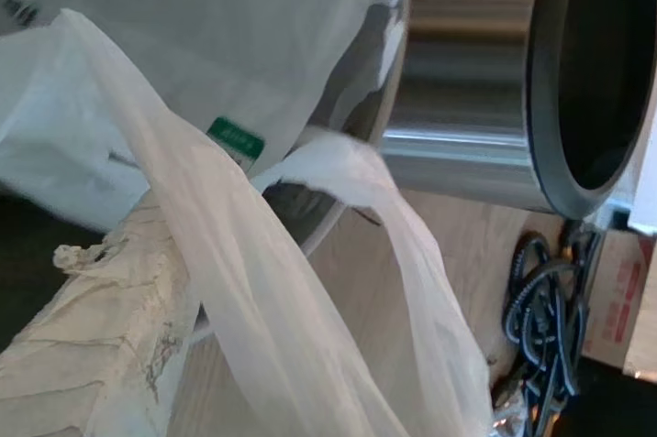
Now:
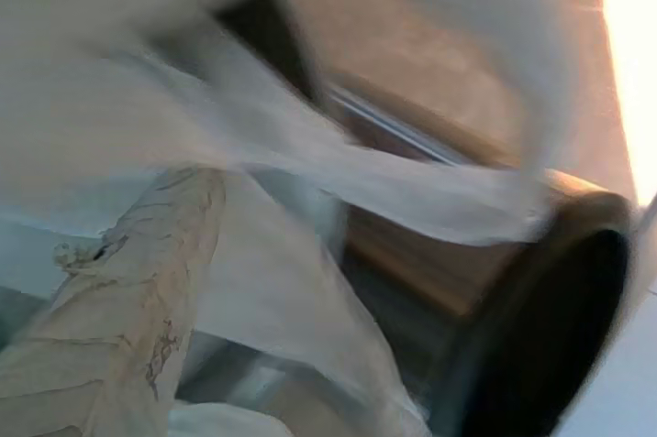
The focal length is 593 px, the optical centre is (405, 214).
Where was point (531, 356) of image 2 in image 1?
[598, 85]
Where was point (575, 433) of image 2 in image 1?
[651, 216]
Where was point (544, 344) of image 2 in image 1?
[606, 69]
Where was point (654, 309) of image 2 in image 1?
out of view
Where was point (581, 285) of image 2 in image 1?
out of view
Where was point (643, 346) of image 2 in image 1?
out of view
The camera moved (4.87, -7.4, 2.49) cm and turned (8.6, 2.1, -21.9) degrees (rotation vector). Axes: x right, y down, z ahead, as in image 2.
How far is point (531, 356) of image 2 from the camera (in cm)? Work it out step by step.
Same point in image 1: (598, 85)
Lens distortion: small
With the camera's turn undone = (598, 85) rotated by (-8.6, -2.1, 21.9) degrees = (589, 250)
Parallax in y = 250 − 356 = -106 px
Pixels from centre = 250 − 214 = 36 px
Depth = (focal length × move down − pixels from centre × move ahead) / parallax = (593 × (-7.4) − 36 × 2.49) / (-106) = (-4388.2 − 89.64) / (-106) = -4477.84 / (-106) = 42.2 cm
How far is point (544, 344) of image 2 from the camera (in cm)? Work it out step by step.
Same point in image 1: (606, 69)
Lens distortion: small
With the camera's turn undone = (606, 69) rotated by (-8.6, -2.1, 21.9) degrees = (601, 238)
Parallax in y = 238 − 344 = -106 px
Pixels from centre = 238 − 214 = 24 px
Depth = (focal length × move down − pixels from centre × move ahead) / parallax = (593 × (-7.4) − 24 × 2.49) / (-106) = (-4388.2 − 59.76) / (-106) = -4447.96 / (-106) = 42.0 cm
